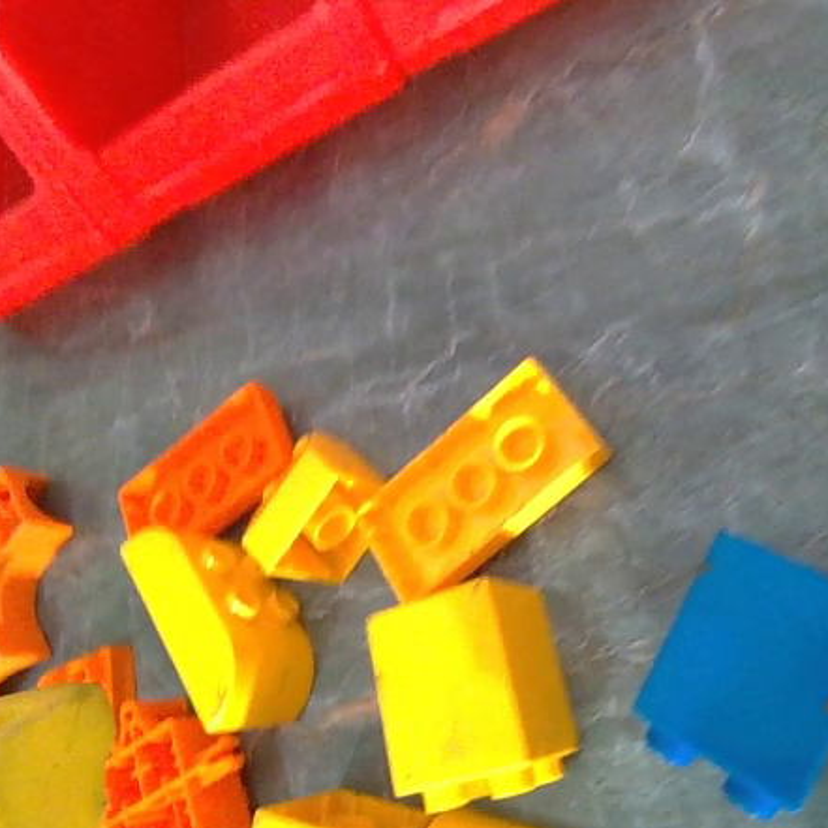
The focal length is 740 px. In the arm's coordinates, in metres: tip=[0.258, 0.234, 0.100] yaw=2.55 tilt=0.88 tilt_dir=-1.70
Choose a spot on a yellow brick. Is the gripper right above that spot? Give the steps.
Yellow brick: at (466, 667)
Where the gripper would land: (616, 707)
Offset right in the picture ≈ -0.032 m
Offset up in the picture ≈ 0.008 m
Picture right, in the arm's axes = (cos(yaw), sin(yaw)) = (cos(2.55), sin(2.55)) = (-0.830, 0.558)
Picture up, in the arm's axes = (-sin(yaw), cos(yaw)) = (-0.558, -0.830)
Move = offset right · picture right + offset up · picture up = -0.032 · (-0.830, 0.558) + 0.008 · (-0.558, -0.830) = (0.022, -0.024) m
Target = tip + move = (0.258, 0.234) + (0.022, -0.024) = (0.280, 0.210) m
Length of the move = √(0.022² + (-0.024)²) = 0.033 m
Lined up (within 0.02 m)? 0.033 ≥ 0.02, so no
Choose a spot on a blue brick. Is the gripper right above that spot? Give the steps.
Blue brick: at (755, 684)
Where the gripper would land: (616, 707)
Offset right in the picture ≈ 0.025 m
Offset up in the picture ≈ 0.004 m
Picture right, in the arm's axes = (cos(yaw), sin(yaw)) = (cos(2.55), sin(2.55)) = (-0.830, 0.558)
Picture up, in the arm's axes = (-sin(yaw), cos(yaw)) = (-0.558, -0.830)
Move = offset right · picture right + offset up · picture up = 0.025 · (-0.830, 0.558) + 0.004 · (-0.558, -0.830) = (-0.023, 0.011) m
Target = tip + move = (0.258, 0.234) + (-0.023, 0.011) = (0.235, 0.245) m
Length of the move = √((-0.023)² + 0.011²) = 0.025 m
Lined up (within 0.02 m)? 0.025 ≥ 0.02, so no
